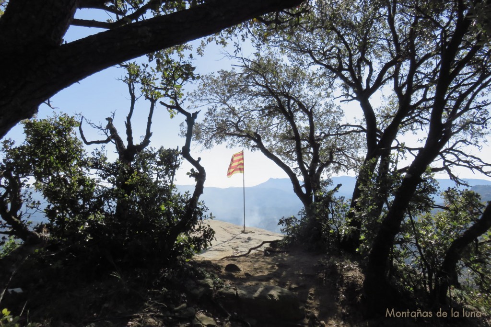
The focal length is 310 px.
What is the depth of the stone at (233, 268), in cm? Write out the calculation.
Edges: (224, 267), (241, 270)
Actual size: about 33.7 cm
Size in the image = sqrt((241 - 224)^2 + (270 - 267)^2) = 17 px
Depth = focal length * actual size / size in the image = 310 * 33.7 / 17 = 614.5 cm
